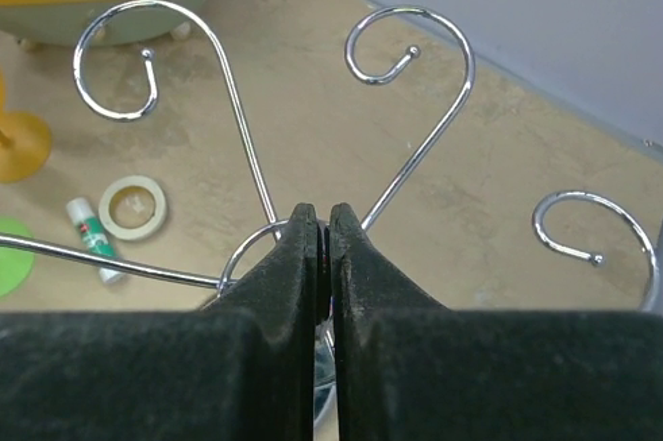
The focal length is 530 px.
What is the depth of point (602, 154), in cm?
60.5
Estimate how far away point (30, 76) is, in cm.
54.2
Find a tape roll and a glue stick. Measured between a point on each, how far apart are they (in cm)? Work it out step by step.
Tape roll: at (134, 208), depth ≈ 50.1 cm
Glue stick: at (80, 209), depth ≈ 47.7 cm
Difference in the image plane ≈ 4.0 cm
Depth difference = 50.1 - 47.7 = 2.4 cm
Total distance = √(difference in the image plane² + depth difference²) = √(4.0² + 2.4²) = 4.7 cm
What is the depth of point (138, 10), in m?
0.497
